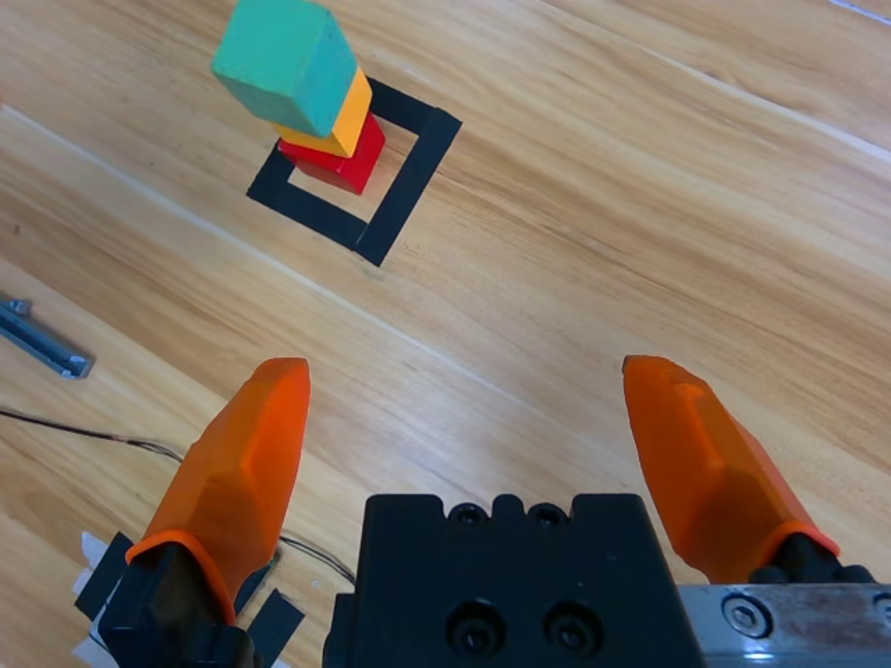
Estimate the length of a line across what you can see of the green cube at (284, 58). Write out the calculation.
Real size ≈ 5.6 cm
Edges: (225, 35), (350, 85)
Apparent size = √((350 - 225)² + (85 - 35)²) = 135 px
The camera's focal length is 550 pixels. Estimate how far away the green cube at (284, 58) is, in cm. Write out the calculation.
Distance = focal length · real size / apparent size = 550 · 5.6 / 135 = 22.8 cm
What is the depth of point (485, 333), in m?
0.32
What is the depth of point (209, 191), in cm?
35.2
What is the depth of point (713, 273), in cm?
30.6
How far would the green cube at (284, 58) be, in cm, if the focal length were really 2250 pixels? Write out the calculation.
Distance = focal length · real size / apparent size = 2250 · 5.6 / 135 = 93.3 cm
